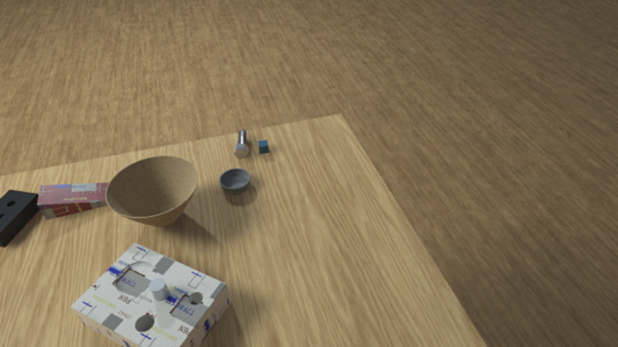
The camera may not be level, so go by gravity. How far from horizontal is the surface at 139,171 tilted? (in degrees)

62

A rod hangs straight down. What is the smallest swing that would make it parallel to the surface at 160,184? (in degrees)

34

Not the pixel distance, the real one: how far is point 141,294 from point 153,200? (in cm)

20

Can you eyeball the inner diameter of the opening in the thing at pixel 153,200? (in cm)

13

